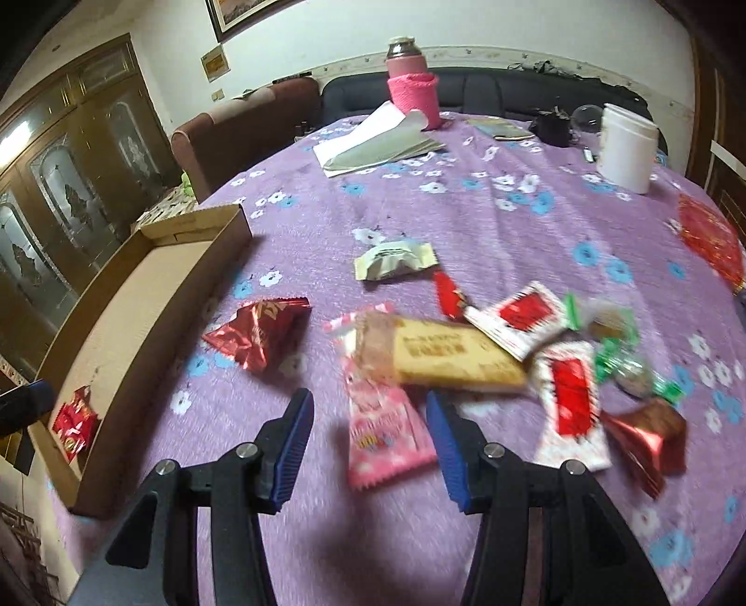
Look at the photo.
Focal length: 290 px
Point to a pink packet, then give the depth in mm. Answer: 384,432, 116 mm
Find a dark red foil packet. Give the pixel, then the depth in mm. Answer: 255,334, 143 mm
Can you see a pink-sleeved bottle? True or false? Answer: true
Where in the image do you see a white packet, and how far from the camera (in mm)? Answer: 396,260, 181 mm
